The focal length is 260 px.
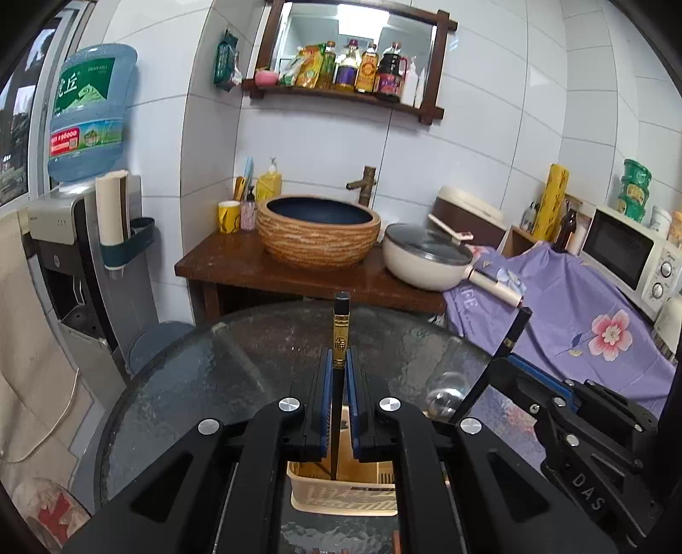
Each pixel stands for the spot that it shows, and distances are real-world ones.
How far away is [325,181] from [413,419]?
102.3 cm

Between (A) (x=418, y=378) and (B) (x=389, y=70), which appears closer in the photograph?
(A) (x=418, y=378)

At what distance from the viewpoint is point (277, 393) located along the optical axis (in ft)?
1.226

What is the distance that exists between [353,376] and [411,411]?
0.090ft

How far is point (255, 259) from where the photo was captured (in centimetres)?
74.5

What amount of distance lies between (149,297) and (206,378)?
1.997 ft

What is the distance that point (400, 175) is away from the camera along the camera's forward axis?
968 millimetres

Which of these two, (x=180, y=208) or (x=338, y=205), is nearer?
(x=180, y=208)

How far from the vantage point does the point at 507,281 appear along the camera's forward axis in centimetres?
66.2

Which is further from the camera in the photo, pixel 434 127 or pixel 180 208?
pixel 434 127

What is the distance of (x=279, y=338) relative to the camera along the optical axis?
486 millimetres

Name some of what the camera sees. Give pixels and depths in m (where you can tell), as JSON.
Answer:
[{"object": "round glass table", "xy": [239, 371]}, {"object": "gold band", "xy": [340, 337]}, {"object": "metal spoon bowl", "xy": [443, 399]}, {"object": "water dispenser", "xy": [85, 239]}, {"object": "cream slotted utensil basket", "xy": [341, 499], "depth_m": 0.172}, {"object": "lidded pan", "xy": [426, 260], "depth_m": 0.660}]

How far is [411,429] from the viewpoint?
66 mm

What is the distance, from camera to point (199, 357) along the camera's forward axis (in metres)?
0.399

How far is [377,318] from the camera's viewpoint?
0.594 metres

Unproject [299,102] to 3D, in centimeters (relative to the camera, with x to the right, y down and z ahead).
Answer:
(-16.1, -71.1, 81.7)

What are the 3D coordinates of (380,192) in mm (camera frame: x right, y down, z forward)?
(162, -381, 1004)

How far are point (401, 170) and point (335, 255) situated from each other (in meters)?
0.533
